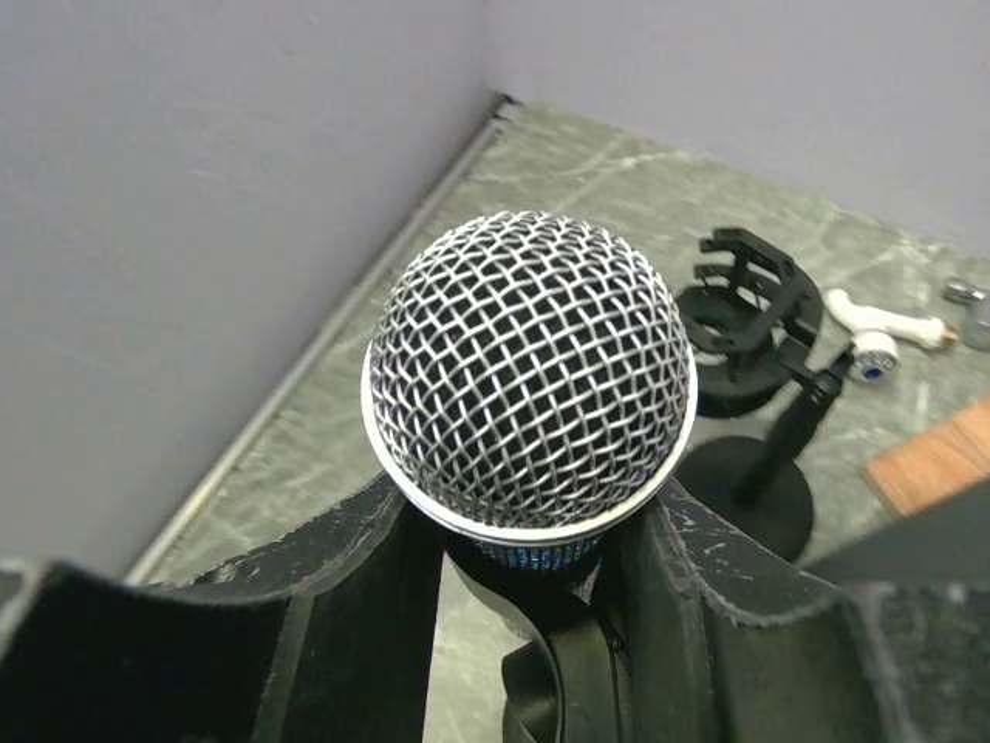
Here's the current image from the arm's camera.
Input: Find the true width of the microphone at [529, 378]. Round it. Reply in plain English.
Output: The span of the microphone at [529, 378] from edge to edge is 5 centimeters.
